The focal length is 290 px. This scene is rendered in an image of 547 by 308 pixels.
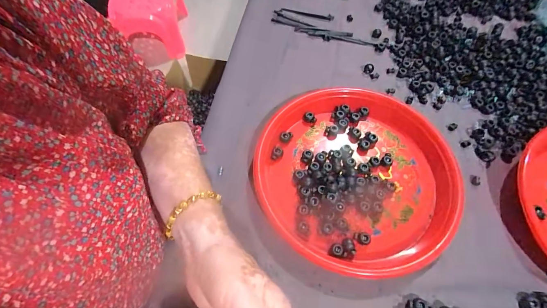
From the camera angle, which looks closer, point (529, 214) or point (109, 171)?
point (109, 171)

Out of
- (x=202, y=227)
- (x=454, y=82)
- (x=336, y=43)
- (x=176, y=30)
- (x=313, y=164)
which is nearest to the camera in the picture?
(x=202, y=227)

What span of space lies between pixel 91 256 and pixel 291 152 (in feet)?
0.86

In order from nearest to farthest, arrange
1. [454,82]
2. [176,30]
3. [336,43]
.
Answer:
[454,82] < [336,43] < [176,30]

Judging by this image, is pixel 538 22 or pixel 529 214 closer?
pixel 529 214

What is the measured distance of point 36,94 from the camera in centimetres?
17.4

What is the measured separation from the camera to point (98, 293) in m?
0.22

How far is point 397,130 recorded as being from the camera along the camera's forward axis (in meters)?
0.42

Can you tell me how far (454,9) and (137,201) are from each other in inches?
25.99

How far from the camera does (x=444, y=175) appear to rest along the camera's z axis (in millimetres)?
377

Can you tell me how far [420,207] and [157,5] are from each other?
1.19m

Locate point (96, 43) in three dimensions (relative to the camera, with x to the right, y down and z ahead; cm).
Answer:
(-14.1, -8.8, 23.1)

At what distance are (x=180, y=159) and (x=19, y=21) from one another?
15.9cm

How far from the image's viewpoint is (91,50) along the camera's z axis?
224mm

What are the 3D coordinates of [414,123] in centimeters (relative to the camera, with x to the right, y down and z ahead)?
(19.7, -4.2, 40.6)

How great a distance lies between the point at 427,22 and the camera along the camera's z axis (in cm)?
52.0

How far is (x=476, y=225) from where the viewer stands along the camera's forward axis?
0.36 metres

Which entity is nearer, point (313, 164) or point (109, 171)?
point (109, 171)

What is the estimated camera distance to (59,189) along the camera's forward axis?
0.19 m

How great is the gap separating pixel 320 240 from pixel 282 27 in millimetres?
399

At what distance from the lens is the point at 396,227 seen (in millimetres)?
357

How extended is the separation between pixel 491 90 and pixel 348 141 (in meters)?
0.26

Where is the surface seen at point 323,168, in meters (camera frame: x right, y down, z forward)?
(0.066, 0.019, 0.381)
